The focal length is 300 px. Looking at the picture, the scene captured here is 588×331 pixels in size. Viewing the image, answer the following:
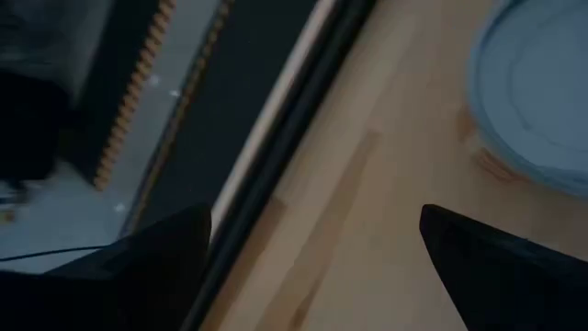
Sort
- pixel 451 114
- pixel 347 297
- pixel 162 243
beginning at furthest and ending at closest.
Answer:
pixel 347 297 > pixel 451 114 > pixel 162 243

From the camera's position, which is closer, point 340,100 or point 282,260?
point 340,100

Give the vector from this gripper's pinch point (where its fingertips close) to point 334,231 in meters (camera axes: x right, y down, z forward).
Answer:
(0.013, 0.019, 0.071)

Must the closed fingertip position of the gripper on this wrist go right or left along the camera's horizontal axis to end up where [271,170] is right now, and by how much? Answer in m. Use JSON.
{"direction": "left", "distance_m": 0.028}

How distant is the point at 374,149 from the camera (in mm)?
171

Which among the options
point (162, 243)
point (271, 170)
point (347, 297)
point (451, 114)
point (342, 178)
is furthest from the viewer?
point (271, 170)

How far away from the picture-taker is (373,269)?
0.516 ft

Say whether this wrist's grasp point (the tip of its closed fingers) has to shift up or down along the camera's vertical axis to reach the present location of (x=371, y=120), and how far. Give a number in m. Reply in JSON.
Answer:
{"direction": "up", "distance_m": 0.048}

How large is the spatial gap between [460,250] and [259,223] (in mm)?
164

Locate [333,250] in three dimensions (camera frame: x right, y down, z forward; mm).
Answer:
(23, 49, 178)

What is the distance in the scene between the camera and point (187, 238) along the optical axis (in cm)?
8.5

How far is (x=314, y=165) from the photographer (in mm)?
210

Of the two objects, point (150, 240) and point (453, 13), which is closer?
point (150, 240)

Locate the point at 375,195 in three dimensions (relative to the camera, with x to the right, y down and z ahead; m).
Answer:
(0.044, 0.015, 0.164)

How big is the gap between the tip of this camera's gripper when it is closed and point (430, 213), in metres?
0.038

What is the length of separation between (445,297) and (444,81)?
0.105 metres

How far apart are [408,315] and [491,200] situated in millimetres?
68

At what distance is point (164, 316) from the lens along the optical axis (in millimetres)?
75

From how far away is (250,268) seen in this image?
235 mm

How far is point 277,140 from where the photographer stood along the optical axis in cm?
21.3

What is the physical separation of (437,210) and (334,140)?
107 mm

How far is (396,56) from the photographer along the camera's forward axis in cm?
17.5

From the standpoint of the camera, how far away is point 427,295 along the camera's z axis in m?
0.143

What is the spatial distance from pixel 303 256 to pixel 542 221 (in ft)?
0.427

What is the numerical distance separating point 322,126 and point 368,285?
0.105 metres

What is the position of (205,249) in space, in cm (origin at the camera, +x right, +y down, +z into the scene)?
(-3.0, 2.7, 9.9)

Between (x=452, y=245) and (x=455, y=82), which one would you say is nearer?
(x=452, y=245)
